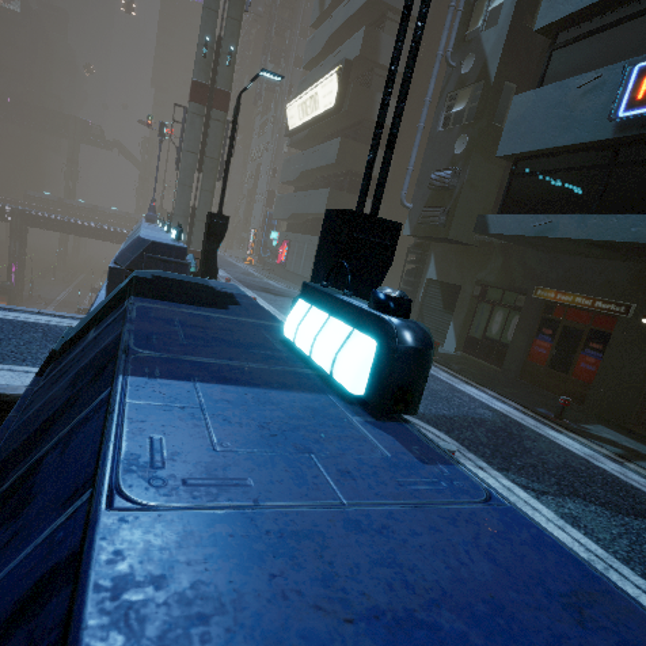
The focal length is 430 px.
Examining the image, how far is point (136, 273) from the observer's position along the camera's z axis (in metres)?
4.49

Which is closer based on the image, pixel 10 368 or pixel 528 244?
pixel 10 368

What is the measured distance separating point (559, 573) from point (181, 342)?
1.89m

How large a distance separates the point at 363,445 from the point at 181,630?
3.12 ft

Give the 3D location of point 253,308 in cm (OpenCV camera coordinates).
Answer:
(-65, -12, 395)

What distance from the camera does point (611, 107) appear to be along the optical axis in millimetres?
9407

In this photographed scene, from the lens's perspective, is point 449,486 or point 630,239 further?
point 630,239

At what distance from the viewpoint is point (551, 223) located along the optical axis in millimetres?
10334

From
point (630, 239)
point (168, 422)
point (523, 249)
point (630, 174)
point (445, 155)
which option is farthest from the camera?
point (445, 155)

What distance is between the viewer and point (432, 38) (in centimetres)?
2828

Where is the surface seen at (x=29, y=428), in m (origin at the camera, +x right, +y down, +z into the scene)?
(-1.45, 0.52, 2.03)

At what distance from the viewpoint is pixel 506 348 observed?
594 inches

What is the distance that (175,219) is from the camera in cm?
2573

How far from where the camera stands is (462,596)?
0.88m

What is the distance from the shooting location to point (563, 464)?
7.67 meters

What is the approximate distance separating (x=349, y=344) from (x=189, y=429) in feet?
3.06

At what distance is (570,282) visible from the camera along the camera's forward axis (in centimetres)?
1301

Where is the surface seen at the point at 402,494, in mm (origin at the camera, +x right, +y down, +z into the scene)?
(229, 504, 1245)

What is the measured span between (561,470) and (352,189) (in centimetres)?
2439

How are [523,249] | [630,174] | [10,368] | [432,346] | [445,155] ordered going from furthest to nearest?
[445,155] → [523,249] → [630,174] → [10,368] → [432,346]

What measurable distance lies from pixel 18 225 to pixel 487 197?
2192 inches

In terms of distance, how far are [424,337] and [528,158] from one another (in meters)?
11.7

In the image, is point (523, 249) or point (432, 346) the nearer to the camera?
point (432, 346)
